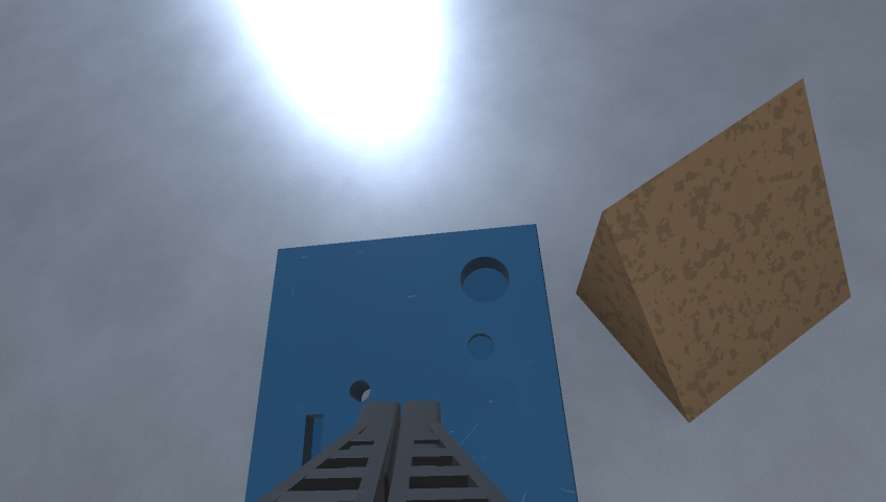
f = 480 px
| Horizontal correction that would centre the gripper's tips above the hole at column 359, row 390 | 27 millimeters |
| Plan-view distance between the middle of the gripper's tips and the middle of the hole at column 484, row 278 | 58 millimeters |
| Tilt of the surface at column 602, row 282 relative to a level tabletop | 90° |
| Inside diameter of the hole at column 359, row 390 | 7 millimeters |
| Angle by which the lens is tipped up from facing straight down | 28° |
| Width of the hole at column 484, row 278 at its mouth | 18 millimeters |
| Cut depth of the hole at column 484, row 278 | 10 millimeters |
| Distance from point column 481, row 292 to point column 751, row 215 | 94 millimeters |
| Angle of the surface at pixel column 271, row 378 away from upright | 90° |
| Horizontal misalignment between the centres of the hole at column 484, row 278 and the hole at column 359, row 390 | 60 millimeters |
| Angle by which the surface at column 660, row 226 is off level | 47° |
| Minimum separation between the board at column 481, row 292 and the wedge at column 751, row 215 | 13 millimeters |
